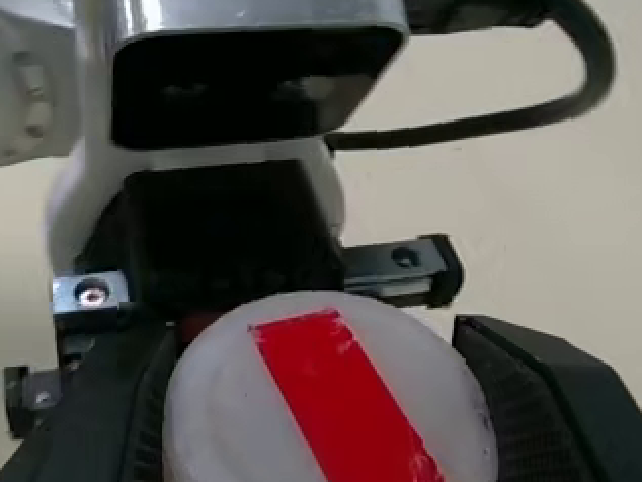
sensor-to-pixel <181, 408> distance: 8.5 centimeters
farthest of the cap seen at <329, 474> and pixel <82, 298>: Pixel <82, 298>
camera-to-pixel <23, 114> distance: 21.2 centimeters
